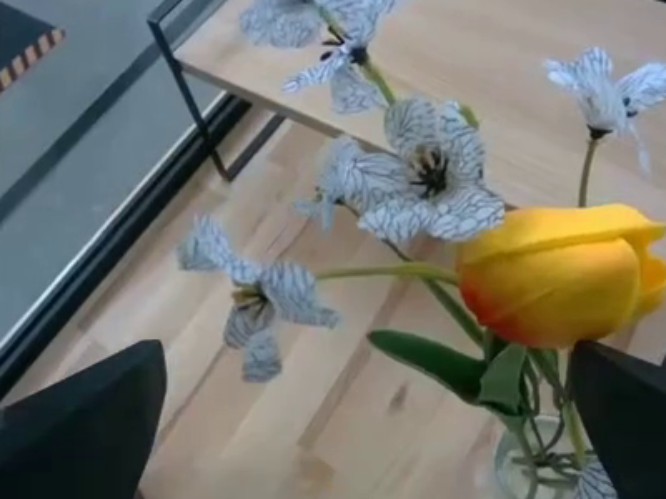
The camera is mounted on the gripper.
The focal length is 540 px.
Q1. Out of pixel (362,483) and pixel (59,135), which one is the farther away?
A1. Pixel (59,135)

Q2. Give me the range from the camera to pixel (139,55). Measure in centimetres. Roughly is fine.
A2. Around 197 cm

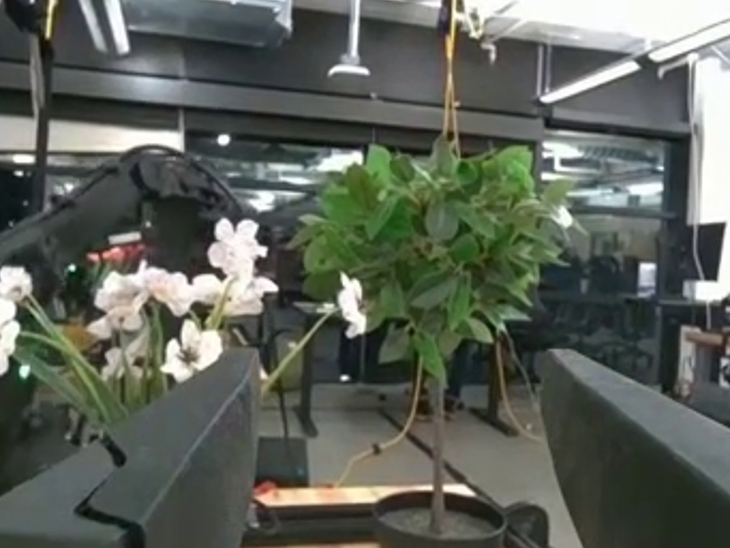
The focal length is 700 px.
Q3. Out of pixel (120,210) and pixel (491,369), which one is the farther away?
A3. Pixel (491,369)

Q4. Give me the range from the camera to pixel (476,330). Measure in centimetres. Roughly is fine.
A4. Around 58 cm

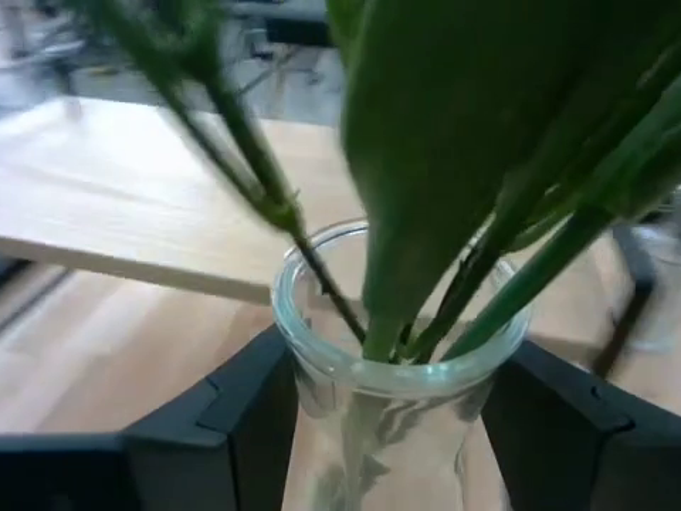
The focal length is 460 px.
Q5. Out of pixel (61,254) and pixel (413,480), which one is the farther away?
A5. Pixel (61,254)

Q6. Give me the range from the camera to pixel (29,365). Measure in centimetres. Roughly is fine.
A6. Around 34 cm

